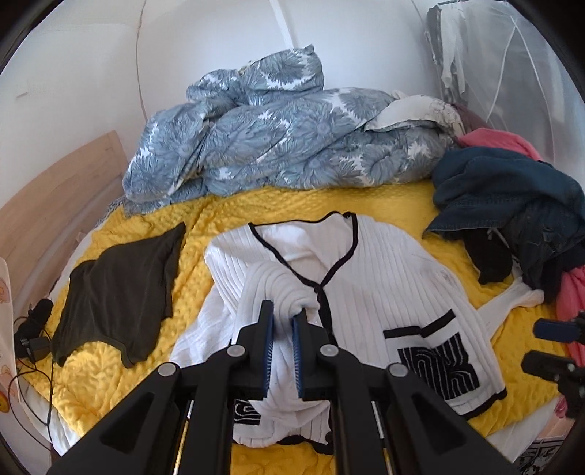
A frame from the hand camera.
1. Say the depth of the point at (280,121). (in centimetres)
roughly 43.2 centimetres
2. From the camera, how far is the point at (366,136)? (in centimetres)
roughly 54.6 centimetres
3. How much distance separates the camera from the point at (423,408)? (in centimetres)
roughly 4.5 centimetres
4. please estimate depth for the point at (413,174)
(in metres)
roughly 0.478 metres
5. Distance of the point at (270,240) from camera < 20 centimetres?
no
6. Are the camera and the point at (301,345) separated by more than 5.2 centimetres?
yes
